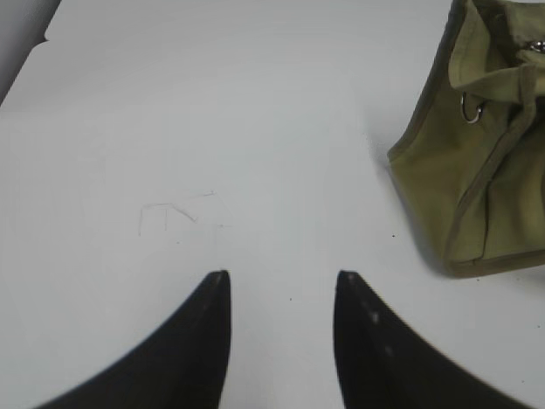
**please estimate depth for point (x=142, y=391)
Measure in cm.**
Roughly 6.6 cm.

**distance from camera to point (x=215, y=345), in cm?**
That's 9.7 cm.

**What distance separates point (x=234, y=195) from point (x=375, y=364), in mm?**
About 253 mm, straight-line.

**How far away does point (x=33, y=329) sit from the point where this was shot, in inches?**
It's roughly 10.1 in from the lens.

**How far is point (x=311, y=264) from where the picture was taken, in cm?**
Somewhere near 29.2 cm.

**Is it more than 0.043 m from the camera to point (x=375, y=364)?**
Yes.

